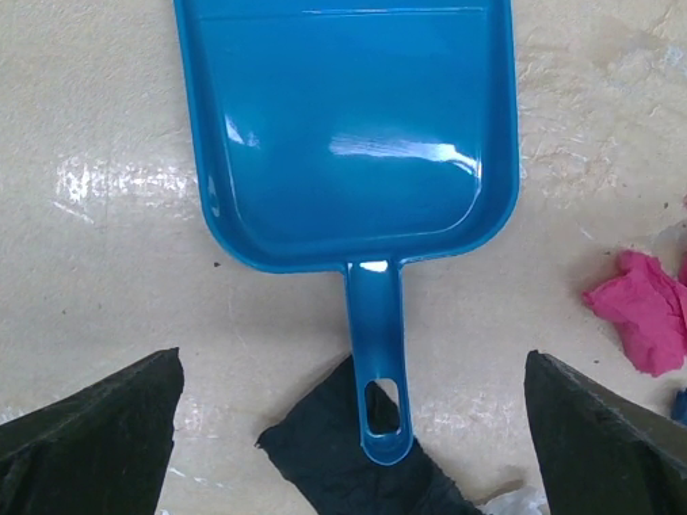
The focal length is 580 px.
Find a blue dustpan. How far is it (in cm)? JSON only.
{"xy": [348, 69], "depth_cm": 22.4}
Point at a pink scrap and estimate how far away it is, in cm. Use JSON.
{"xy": [656, 306], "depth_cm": 22.8}
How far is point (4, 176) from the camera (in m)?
0.215
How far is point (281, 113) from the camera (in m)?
0.222
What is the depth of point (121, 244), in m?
0.222
